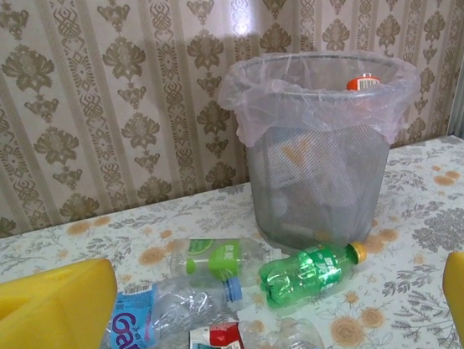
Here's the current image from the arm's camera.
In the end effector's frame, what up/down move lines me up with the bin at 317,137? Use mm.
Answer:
Down by 90 millimetres
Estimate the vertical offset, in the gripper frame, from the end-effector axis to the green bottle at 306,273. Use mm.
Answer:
Down by 265 millimetres
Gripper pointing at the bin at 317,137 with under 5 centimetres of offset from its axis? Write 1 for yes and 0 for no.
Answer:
0
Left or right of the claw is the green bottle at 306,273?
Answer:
Right
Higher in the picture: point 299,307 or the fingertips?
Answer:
The fingertips
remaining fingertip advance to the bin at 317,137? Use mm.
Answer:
309 millimetres
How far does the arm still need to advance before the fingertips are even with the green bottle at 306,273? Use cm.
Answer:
25.3 centimetres
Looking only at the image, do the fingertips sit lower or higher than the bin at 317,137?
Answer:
Lower
